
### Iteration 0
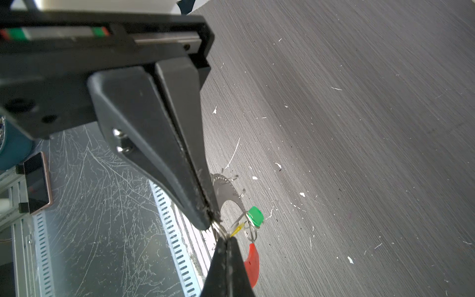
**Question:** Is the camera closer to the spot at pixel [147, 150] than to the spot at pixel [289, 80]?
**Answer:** Yes.


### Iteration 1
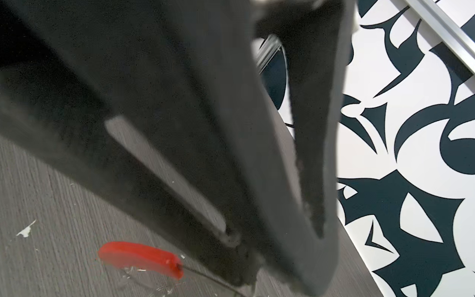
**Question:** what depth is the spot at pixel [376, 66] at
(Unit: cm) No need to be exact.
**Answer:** 61 centimeters.

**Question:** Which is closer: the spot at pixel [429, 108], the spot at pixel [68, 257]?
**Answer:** The spot at pixel [68, 257].

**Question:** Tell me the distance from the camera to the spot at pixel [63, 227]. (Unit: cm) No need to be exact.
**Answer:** 30 centimeters.

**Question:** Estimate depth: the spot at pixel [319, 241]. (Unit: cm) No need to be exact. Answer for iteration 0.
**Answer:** 33 centimeters.

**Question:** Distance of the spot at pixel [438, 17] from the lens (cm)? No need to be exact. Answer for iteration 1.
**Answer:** 50 centimeters.

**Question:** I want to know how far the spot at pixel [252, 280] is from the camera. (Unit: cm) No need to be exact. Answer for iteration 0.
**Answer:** 6 centimeters.

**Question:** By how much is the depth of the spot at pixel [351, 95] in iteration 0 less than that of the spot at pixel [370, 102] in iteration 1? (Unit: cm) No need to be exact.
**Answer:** 25 centimeters.

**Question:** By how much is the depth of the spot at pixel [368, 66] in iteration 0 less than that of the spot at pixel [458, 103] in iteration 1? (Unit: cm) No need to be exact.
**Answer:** 12 centimeters.

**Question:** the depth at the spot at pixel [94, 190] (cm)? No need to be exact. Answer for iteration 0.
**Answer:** 46 centimeters.

